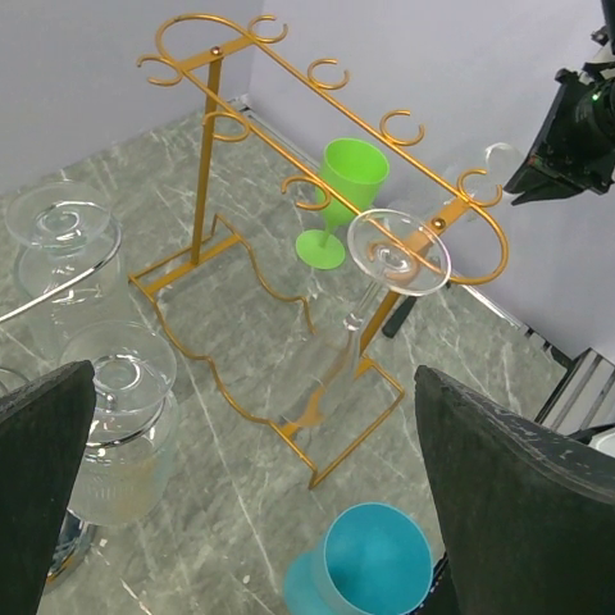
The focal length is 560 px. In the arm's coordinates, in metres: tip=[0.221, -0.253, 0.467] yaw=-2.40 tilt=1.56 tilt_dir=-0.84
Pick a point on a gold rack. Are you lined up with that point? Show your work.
Gold rack: at (447, 214)
Spot straight below the gripper: below the image
Error right in the image ≈ 0.154 m
Error up in the image ≈ 0.218 m
Image right, in the arm's axes = (cos(yaw), sin(yaw)) = (cos(-2.40), sin(-2.40)) = (-0.737, -0.675)
Image up, in the arm's axes = (-sin(yaw), cos(yaw)) = (0.675, -0.737)
Move = error right · image right + error up · image up = 0.154 · (-0.737, -0.675) + 0.218 · (0.675, -0.737) = (0.034, -0.265) m
Target = tip + move = (0.221, -0.253) + (0.034, -0.265) = (0.255, -0.518) m
Length of the move = √(0.034² + (-0.265)²) = 0.267 m
Lined up (within 0.02 m)? 0.267 ≥ 0.02, so no
